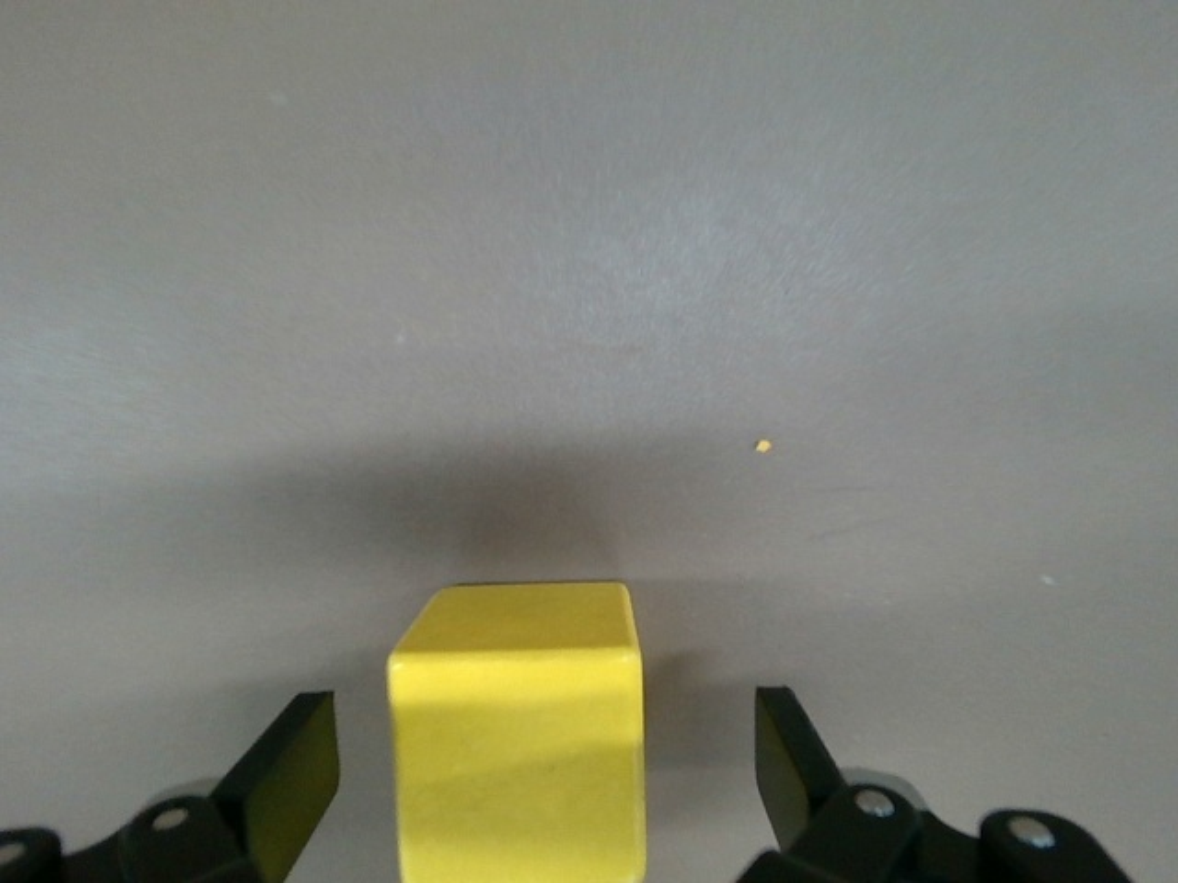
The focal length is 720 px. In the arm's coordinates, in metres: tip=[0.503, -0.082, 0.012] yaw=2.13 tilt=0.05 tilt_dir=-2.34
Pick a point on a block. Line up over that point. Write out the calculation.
Block: pixel (518, 725)
Where the gripper would land: (546, 703)
Gap right in the picture ≈ -0.004 m
Gap up in the picture ≈ 0.008 m, ignoring height (the point only appears below the landing spot because of the viewpoint)
Picture right, in the arm's axes = (cos(yaw), sin(yaw)) = (cos(2.13), sin(2.13)) = (-0.531, 0.848)
Picture up, in the arm's axes = (-sin(yaw), cos(yaw)) = (-0.848, -0.531)
Move = gap right × picture right + gap up × picture up = -0.004 × (-0.531, 0.848) + 0.008 × (-0.848, -0.531) = (-0.005, -0.008) m
Target = tip + move = (0.503, -0.082) + (-0.005, -0.008) = (0.498, -0.090) m
Length of the move = √((-0.005)² + (-0.008)²) = 0.009 m
Lined up to begin with (within 0.02 m)? 0.009 < 0.02, so yes
